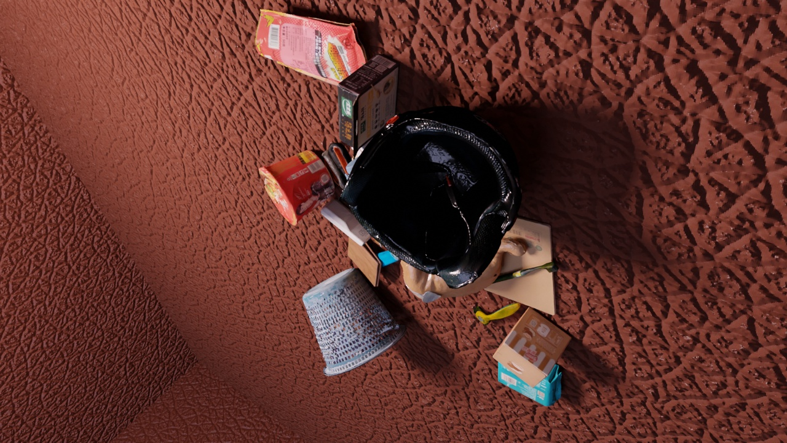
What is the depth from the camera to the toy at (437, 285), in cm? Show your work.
Edge pixels: (403, 277), (527, 248)
Real span across the view ≈ 22.5 cm
Span in pixels = √((527 - 403)² + (277 - 248)²) = 127 px
Focal length ≈ 560 px
Distance = focal length · real span / span in pixels = 560 · 22.5 / 127 = 99.2 cm
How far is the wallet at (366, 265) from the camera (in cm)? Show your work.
Edge pixels: (348, 238), (379, 279)
Real span across the view ≈ 11.7 cm
Span in pixels = √((379 - 348)² + (279 - 238)²) = 51 px
Distance = focal length · real span / span in pixels = 560 · 11.7 / 51 = 128.5 cm
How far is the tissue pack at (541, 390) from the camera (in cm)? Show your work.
Edge pixels: (497, 380), (561, 382)
Real span across the view ≈ 12.8 cm
Span in pixels = √((561 - 497)² + (382 - 380)²) = 64 px
Distance = focal length · real span / span in pixels = 560 · 12.8 / 64 = 112.0 cm
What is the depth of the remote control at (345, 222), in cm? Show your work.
Edge pixels: (326, 204), (369, 240)
Real span across the view ≈ 12.1 cm
Span in pixels = √((369 - 326)² + (240 - 204)²) = 56 px
Distance = focal length · real span / span in pixels = 560 · 12.1 / 56 = 121.0 cm
